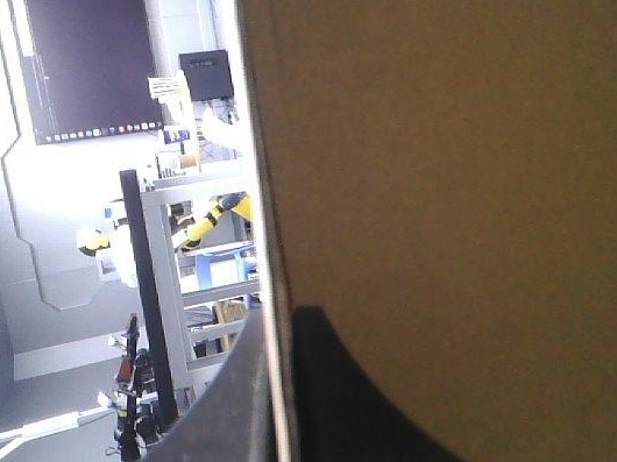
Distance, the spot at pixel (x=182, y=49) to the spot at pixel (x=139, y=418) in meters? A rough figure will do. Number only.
4.6
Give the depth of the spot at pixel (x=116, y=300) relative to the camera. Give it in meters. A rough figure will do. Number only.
5.7
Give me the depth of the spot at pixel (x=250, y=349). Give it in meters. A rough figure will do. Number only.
0.1
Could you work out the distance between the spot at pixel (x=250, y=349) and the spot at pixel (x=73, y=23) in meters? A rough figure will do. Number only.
5.9
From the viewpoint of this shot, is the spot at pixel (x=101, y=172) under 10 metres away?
Yes.
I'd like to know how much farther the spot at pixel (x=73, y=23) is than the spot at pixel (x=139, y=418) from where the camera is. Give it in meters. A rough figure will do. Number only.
3.2
